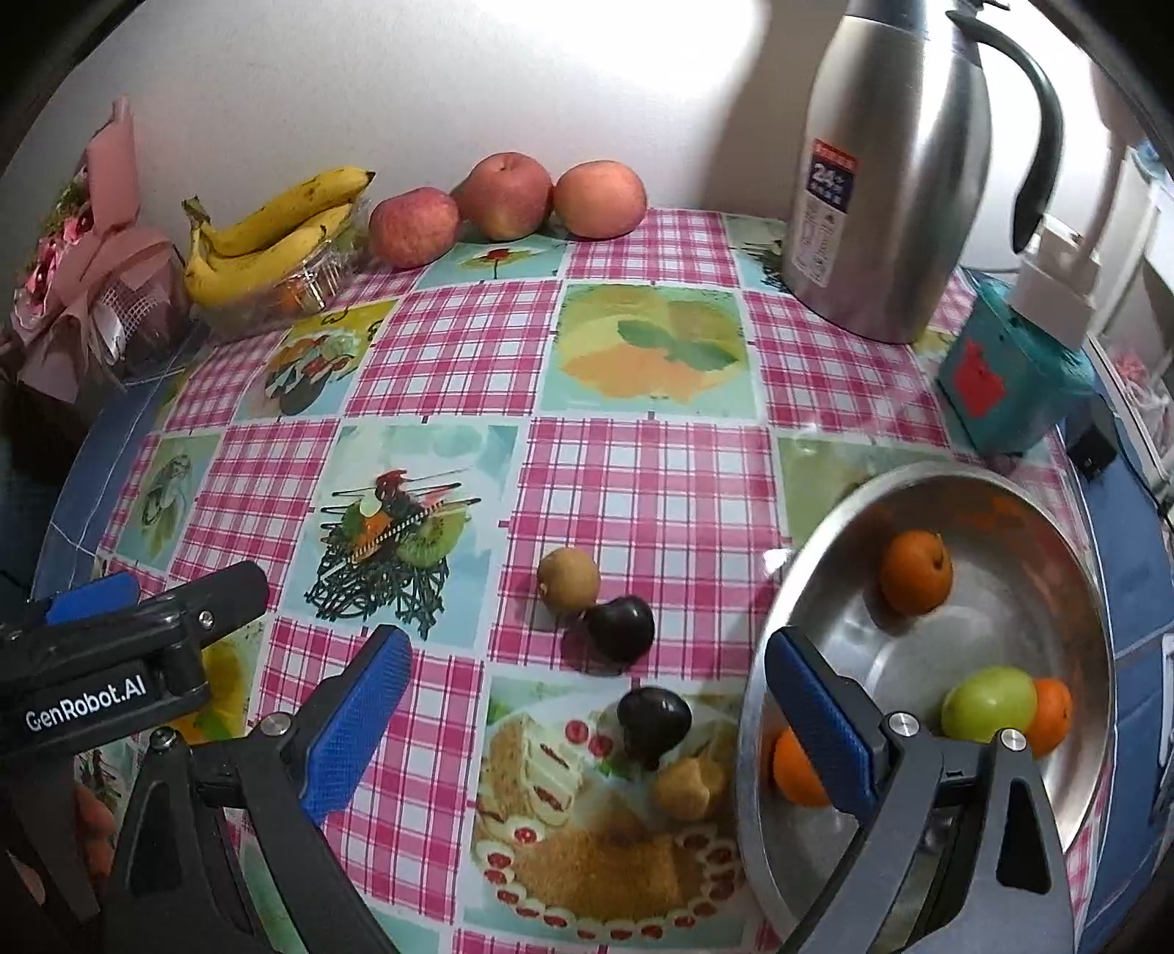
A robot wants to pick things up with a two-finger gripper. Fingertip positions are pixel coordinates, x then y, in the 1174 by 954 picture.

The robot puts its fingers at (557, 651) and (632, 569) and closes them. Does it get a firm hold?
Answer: Yes

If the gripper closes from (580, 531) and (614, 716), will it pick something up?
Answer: No

